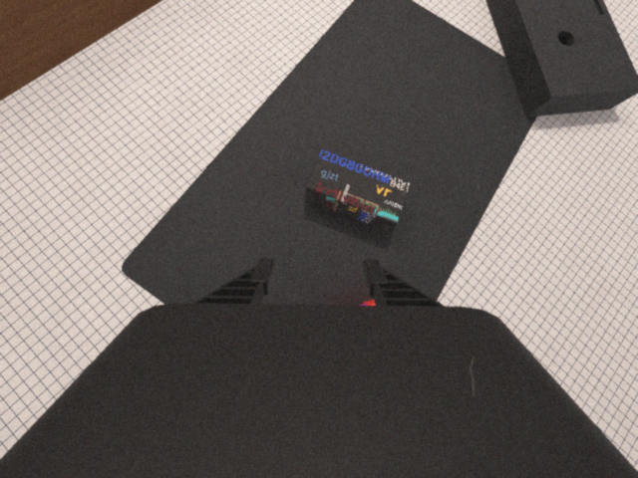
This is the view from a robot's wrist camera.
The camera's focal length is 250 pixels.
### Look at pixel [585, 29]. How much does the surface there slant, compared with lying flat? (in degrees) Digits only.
0

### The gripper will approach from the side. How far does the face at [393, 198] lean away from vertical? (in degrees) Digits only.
90

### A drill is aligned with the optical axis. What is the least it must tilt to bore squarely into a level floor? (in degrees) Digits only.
12

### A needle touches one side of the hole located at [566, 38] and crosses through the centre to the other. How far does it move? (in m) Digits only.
0.019

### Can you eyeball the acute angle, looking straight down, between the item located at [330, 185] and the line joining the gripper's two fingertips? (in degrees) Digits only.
20

